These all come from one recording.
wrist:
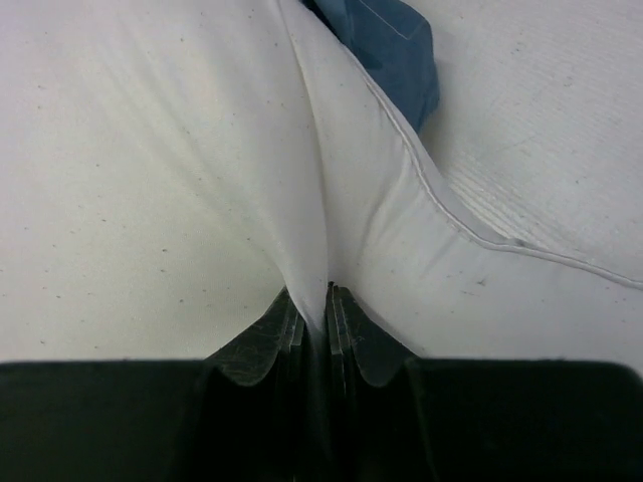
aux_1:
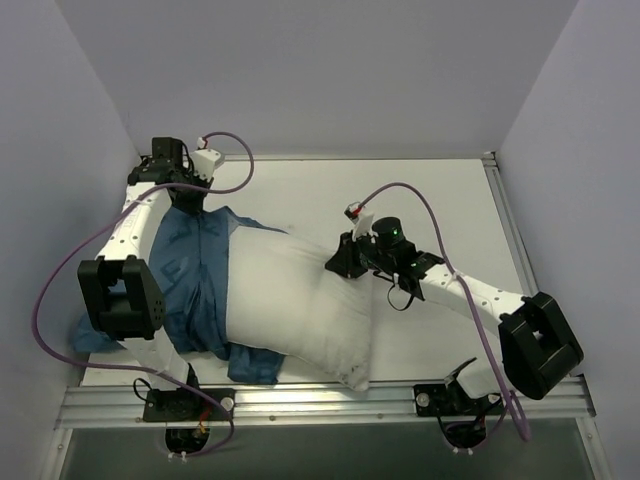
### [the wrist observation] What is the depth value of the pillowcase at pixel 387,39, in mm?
Around 193 millimetres.

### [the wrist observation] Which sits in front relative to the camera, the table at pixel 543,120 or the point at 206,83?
The point at 206,83 is in front.

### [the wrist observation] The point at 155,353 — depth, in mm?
The camera is 187 millimetres from the point at 155,353.

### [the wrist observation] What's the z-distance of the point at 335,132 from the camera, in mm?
The point at 335,132 sits about 166 millimetres away.

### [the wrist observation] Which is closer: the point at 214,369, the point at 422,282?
The point at 214,369 sits closer.

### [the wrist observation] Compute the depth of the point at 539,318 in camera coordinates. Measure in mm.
The point at 539,318 sits about 188 millimetres away.

